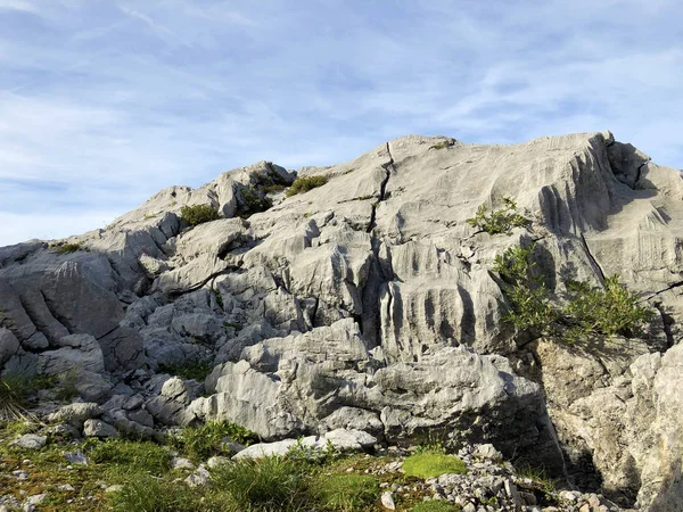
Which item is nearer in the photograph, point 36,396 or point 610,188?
point 36,396

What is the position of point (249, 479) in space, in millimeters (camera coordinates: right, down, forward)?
(-1697, 4142, 10664)

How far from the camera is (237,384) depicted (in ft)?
53.6

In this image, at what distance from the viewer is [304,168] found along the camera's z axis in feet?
127

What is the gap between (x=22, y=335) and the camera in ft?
54.5

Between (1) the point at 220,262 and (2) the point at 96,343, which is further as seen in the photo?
(1) the point at 220,262

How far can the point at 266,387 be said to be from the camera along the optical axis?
16.1 m

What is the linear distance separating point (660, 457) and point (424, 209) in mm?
15361

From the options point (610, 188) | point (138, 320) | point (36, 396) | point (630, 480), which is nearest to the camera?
point (36, 396)

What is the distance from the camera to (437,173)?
30406 millimetres

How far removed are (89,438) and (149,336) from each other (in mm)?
7475

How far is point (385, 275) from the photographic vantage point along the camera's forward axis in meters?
23.9

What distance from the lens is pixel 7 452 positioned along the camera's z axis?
1248cm

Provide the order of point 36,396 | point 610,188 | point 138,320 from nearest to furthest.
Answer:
point 36,396 → point 138,320 → point 610,188

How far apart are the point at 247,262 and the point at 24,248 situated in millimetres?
9039

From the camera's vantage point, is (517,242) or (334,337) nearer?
(334,337)

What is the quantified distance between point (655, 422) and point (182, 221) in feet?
77.0

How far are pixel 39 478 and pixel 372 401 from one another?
8.21 metres

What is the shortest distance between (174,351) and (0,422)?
6.66 meters

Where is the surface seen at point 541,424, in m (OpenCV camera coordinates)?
(5.58, 4.72, 16.08)

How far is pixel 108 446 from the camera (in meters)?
13.2

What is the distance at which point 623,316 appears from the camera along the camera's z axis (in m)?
21.4

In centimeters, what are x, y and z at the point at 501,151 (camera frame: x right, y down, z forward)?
(846, -551, 3047)
